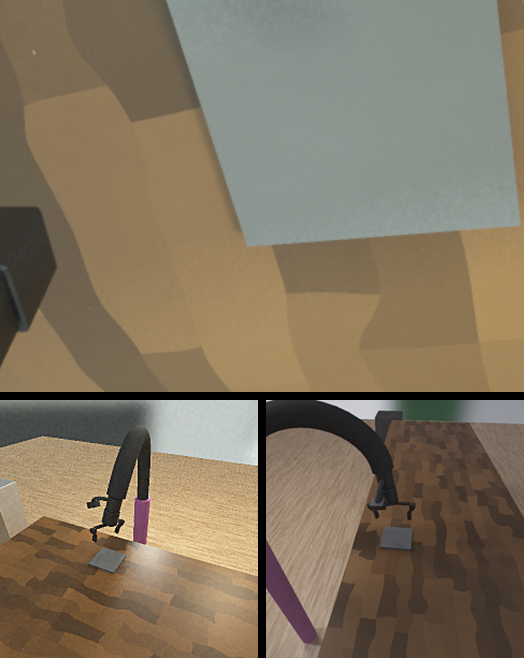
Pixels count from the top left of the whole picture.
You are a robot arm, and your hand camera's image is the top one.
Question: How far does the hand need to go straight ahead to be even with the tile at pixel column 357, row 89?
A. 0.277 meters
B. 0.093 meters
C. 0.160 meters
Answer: B. 0.093 meters

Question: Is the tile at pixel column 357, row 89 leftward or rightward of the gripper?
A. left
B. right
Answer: B. right

